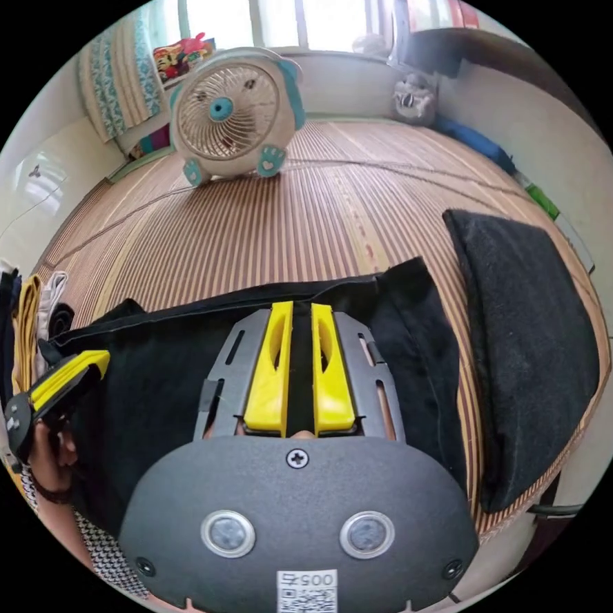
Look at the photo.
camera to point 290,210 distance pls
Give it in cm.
about 30.8 cm
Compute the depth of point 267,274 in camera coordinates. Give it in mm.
about 246 mm
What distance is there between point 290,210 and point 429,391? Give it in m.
about 0.323 m
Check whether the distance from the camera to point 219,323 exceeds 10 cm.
yes
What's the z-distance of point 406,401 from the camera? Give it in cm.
about 14.5 cm
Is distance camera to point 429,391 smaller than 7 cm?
no
